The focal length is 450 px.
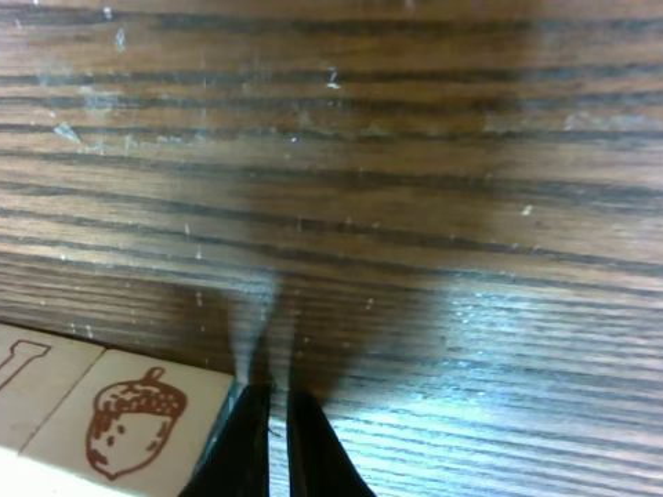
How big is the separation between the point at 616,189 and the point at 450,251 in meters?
0.02

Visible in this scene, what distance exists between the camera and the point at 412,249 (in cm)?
7.4

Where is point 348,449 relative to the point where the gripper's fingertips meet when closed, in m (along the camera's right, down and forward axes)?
(0.013, 0.011, 0.007)

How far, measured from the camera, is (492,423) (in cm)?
9.0

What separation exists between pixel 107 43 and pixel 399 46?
0.143ft

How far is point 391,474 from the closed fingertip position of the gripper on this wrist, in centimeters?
2.9

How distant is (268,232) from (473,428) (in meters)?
0.06

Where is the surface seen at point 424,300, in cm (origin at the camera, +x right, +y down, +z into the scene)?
(1.6, 0.9, 7.9)

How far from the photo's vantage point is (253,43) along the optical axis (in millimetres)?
62

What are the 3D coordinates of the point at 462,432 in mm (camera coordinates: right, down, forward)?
(26, 37, 93)

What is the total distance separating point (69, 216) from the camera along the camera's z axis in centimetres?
8.1

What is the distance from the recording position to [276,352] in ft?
0.29

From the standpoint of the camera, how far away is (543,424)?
0.09 meters

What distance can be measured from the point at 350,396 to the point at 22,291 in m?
0.07

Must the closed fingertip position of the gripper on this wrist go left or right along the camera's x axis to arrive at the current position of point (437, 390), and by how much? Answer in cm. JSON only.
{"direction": "right", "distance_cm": 2.9}

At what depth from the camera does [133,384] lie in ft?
0.29

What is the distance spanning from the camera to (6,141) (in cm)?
7.5

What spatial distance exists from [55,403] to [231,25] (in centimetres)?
7.6

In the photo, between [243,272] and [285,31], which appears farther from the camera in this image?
[243,272]

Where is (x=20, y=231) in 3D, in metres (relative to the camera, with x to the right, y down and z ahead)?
(-0.063, -0.004, 0.085)

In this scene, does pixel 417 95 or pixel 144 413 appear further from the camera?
pixel 144 413

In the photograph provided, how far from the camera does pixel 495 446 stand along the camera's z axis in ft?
0.31

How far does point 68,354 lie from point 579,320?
10.0 centimetres
